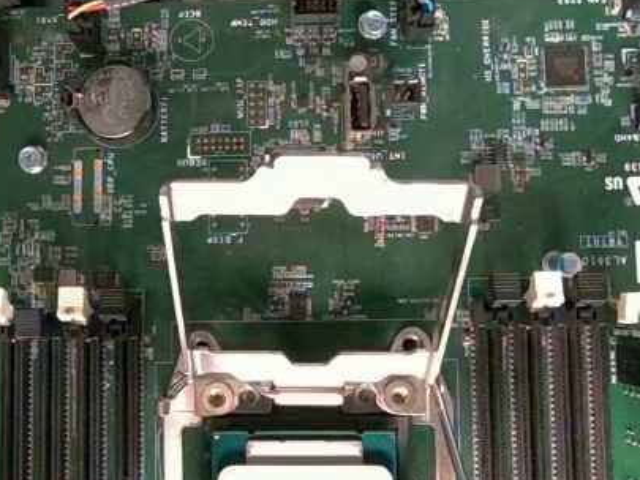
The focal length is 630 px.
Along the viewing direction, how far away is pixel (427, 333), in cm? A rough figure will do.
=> 17
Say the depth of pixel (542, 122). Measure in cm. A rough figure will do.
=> 18
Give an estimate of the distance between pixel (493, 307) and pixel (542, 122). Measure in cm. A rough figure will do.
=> 5
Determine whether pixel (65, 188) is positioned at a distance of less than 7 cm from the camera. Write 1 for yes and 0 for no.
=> 0
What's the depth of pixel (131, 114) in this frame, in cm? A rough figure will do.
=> 16
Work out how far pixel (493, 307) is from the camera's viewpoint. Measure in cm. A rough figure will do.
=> 16
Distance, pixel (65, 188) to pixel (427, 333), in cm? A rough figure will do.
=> 11
